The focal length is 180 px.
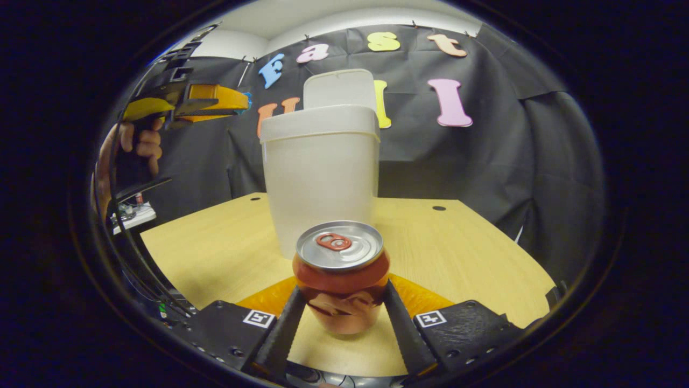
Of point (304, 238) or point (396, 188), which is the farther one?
point (396, 188)

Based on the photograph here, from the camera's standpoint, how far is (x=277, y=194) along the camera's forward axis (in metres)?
0.284

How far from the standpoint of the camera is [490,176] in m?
0.571

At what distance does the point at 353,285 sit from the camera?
0.296 feet

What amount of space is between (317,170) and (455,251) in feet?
1.151

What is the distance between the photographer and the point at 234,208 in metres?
0.665

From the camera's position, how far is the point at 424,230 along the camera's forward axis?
44.0cm

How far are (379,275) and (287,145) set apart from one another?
0.242 meters

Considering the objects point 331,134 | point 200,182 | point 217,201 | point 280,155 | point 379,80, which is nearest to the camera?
point 331,134

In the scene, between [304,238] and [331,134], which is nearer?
[304,238]

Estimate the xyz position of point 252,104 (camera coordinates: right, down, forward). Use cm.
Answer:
(-63.8, -73.2, 86.1)

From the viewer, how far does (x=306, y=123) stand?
0.229 metres

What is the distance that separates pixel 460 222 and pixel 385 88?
28.11 inches

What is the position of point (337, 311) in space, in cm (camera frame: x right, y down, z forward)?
(-0.7, 8.9, 9.7)

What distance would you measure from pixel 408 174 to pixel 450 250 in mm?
459

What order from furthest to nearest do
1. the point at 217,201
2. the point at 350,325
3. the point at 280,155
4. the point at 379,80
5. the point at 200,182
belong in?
the point at 217,201 → the point at 200,182 → the point at 379,80 → the point at 280,155 → the point at 350,325

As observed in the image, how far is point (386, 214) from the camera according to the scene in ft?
1.901

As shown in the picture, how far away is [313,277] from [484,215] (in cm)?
86.2

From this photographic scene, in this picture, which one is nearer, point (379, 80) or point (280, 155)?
point (280, 155)

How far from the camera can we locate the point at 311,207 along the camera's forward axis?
0.276 metres

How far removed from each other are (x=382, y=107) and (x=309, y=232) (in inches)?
29.59

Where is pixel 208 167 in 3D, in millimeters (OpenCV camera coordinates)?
(-902, -235, 826)

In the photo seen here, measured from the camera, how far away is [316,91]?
0.374 metres
